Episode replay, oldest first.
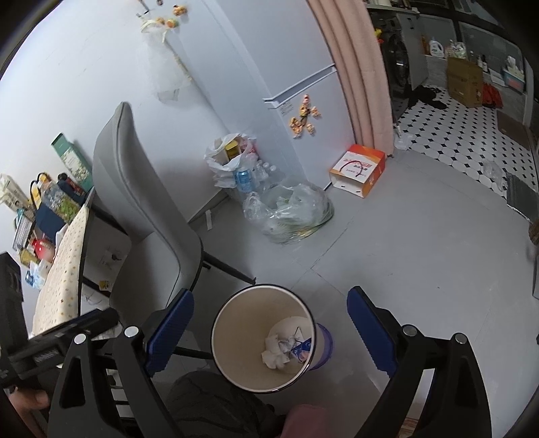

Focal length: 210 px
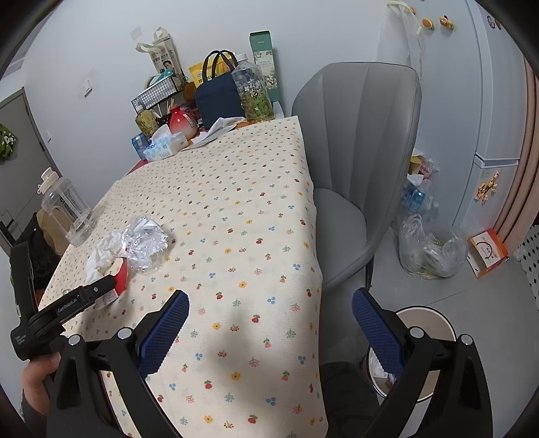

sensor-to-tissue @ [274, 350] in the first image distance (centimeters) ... 53.5
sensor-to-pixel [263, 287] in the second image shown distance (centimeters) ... 18.7
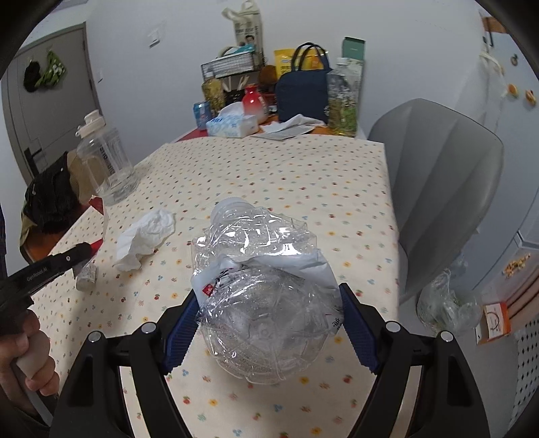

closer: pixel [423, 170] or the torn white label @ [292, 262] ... torn white label @ [292, 262]
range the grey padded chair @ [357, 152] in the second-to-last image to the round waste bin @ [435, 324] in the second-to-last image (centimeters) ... 53.9
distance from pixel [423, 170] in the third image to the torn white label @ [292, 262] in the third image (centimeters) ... 61.7
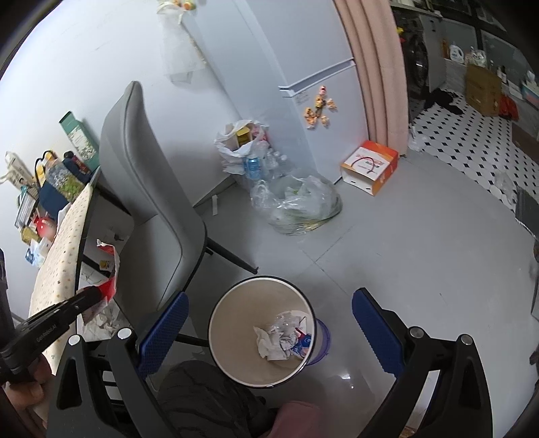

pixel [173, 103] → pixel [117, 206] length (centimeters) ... 62.3
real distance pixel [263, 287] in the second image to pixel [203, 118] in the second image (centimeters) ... 67.5
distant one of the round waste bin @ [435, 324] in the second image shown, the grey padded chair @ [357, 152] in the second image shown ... grey padded chair
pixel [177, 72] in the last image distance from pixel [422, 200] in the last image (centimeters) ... 136.3
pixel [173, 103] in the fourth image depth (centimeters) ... 85.0
